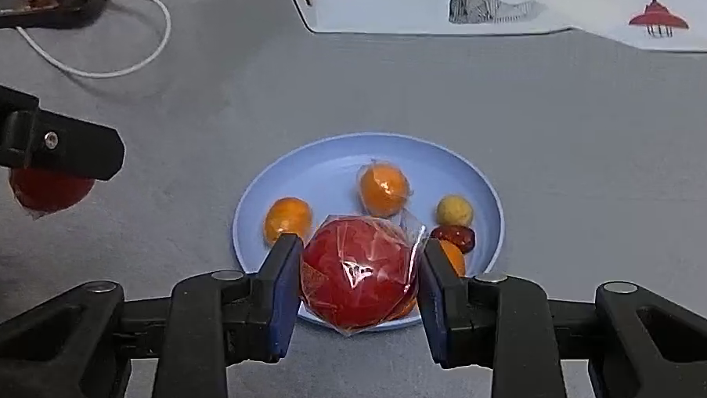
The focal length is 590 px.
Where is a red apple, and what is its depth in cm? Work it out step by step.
Location: (359, 272)
Endpoints: (357, 215), (357, 331)
Apparent size = 331 - 215 = 116 px
Physical size ~ 2.6 cm
Depth = focal length * physical size / apparent size = 590 * 2.6 / 116 = 13.2 cm
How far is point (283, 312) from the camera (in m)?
0.10
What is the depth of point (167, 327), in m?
0.08
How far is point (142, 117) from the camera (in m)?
0.44
